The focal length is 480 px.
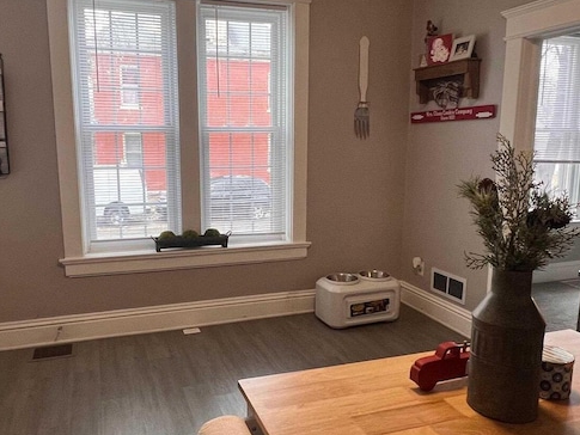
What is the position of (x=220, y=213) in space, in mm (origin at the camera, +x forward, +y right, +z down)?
(3634, -534, -32)

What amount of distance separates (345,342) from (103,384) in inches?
63.0

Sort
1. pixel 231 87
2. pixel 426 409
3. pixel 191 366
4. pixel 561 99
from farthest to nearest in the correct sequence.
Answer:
pixel 561 99 > pixel 231 87 > pixel 191 366 > pixel 426 409

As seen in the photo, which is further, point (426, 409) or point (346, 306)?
point (346, 306)

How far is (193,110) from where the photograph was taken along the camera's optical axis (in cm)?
338

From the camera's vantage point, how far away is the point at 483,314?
1.08 m

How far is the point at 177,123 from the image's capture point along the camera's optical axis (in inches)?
133

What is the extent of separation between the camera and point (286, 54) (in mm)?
3606

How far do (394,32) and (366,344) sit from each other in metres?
2.42

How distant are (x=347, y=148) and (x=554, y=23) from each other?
62.6 inches

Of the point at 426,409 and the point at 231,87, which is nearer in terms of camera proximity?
the point at 426,409

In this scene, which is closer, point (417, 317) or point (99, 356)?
point (99, 356)

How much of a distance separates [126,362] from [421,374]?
7.39 feet

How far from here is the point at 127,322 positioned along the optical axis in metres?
3.37

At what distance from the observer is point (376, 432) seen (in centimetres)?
105

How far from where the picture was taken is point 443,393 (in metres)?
1.22

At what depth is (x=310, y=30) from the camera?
3.58 metres

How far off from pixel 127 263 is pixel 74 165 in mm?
755

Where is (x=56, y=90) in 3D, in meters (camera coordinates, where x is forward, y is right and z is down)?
(2.99, -1.50, -0.82)

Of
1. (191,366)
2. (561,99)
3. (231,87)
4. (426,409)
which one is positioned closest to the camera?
(426,409)

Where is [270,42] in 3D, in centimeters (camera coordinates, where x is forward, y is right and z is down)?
(359, -15, -132)

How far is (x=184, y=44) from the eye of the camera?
3296mm

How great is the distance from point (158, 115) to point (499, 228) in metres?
2.78
